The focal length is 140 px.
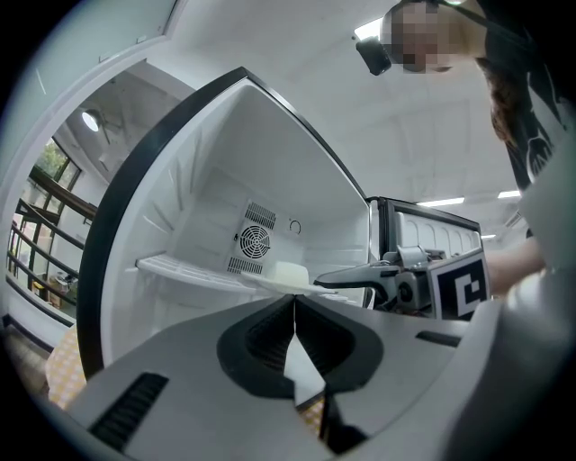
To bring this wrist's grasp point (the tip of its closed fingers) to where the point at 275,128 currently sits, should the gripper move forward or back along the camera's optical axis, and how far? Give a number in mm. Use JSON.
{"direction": "forward", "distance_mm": 72}

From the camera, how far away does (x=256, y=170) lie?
277mm

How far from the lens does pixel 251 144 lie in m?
0.215

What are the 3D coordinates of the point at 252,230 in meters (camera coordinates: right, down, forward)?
(-0.091, 0.002, 0.328)

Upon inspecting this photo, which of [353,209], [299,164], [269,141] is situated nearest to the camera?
[269,141]

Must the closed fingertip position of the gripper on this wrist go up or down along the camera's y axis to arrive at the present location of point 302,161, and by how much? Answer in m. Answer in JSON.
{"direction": "up", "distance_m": 0.181}

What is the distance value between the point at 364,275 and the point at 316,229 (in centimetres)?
27.8

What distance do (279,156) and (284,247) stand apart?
244 millimetres

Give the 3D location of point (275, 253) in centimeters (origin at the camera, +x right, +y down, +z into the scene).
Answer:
(-3.7, 6.4, 36.7)

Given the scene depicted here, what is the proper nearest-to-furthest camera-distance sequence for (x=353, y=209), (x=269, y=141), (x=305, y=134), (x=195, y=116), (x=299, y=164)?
(x=195, y=116), (x=305, y=134), (x=269, y=141), (x=299, y=164), (x=353, y=209)

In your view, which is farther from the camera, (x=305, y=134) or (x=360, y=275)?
(x=305, y=134)

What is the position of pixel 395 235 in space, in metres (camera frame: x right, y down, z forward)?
(0.242, 0.012, 0.264)

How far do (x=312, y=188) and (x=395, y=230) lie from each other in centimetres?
21.7

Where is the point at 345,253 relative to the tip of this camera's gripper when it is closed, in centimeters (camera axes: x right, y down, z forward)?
(13.2, 0.6, 21.5)

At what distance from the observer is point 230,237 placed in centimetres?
29.2

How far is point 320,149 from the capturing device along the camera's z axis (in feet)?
0.678

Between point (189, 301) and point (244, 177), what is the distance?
297 millimetres

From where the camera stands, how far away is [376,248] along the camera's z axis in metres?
0.295

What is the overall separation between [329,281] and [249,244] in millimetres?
213

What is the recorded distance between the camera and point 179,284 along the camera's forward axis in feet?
0.695

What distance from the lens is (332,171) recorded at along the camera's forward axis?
0.247 m

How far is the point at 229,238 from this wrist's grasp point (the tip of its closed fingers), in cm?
23.2

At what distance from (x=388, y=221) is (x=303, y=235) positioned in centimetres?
24.9

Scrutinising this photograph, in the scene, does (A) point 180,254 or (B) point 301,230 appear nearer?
(A) point 180,254

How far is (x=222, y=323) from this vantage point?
0.061 metres

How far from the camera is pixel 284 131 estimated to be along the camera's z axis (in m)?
0.185
